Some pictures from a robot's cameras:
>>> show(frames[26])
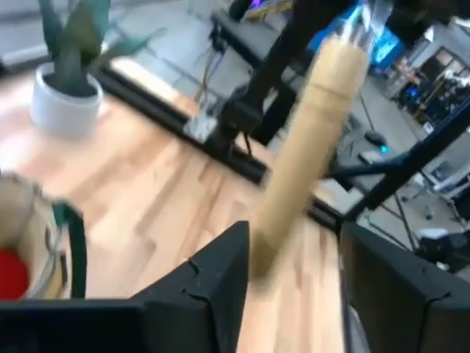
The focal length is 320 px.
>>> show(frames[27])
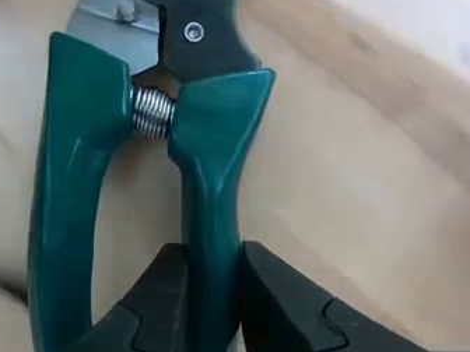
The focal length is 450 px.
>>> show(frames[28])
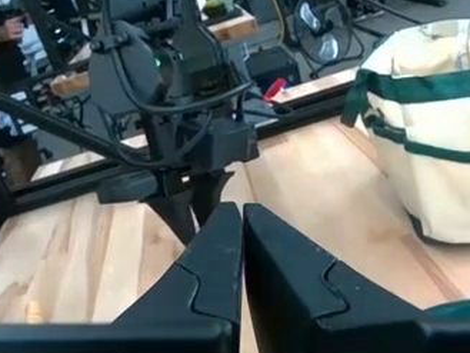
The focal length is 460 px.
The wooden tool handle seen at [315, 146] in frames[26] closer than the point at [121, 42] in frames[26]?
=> yes
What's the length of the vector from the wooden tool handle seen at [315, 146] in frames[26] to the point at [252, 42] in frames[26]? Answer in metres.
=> approx. 1.017 meters
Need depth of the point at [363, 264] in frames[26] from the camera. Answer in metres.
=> approx. 0.083 meters
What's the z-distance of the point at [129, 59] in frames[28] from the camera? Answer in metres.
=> approx. 0.374 meters
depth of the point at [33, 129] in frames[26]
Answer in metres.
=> approx. 0.546 meters
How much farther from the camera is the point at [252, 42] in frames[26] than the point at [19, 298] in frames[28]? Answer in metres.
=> 0.523 meters
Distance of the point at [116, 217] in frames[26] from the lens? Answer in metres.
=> approx. 0.517 meters
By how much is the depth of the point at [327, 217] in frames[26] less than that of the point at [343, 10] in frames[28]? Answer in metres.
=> 2.626 meters
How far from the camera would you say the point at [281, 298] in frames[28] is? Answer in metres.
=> approx. 0.077 meters
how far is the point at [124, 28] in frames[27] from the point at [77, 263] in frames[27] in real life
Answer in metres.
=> approx. 0.053 meters
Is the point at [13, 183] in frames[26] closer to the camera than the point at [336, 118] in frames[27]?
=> no
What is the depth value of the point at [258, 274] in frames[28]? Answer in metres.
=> approx. 0.091 meters
